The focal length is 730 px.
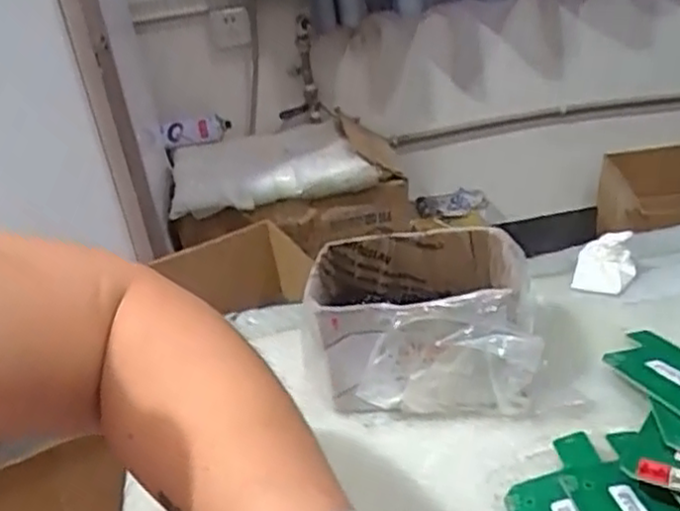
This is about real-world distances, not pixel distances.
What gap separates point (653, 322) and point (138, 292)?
0.36 m

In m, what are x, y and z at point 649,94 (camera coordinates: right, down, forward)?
(0.862, -0.447, 2.025)

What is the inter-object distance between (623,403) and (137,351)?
285 millimetres

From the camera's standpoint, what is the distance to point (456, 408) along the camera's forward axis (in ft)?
1.43

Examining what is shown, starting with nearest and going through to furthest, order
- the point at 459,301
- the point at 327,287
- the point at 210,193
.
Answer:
1. the point at 459,301
2. the point at 327,287
3. the point at 210,193

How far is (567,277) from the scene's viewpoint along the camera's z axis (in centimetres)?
55.5

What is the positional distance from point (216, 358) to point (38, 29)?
3.622ft

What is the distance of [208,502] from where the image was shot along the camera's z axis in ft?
0.78

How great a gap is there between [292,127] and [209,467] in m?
1.59

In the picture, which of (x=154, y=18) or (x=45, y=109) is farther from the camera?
(x=154, y=18)

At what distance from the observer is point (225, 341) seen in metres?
0.29

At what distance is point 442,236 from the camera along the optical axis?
1.579 ft

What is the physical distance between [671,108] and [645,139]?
11.8 cm

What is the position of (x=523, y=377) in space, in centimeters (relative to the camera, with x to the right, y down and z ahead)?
(10.4, 6.9, 41.3)

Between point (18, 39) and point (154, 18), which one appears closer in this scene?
point (18, 39)

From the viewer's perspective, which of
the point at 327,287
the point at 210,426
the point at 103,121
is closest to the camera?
the point at 210,426

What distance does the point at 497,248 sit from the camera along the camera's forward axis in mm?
477

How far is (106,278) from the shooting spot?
0.31m

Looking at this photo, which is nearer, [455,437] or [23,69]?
[455,437]

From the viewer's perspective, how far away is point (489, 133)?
6.623 feet

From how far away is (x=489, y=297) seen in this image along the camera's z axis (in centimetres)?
41.2

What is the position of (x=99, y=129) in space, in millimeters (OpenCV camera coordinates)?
(-410, -215, 1251)

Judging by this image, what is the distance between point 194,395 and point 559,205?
2.10m
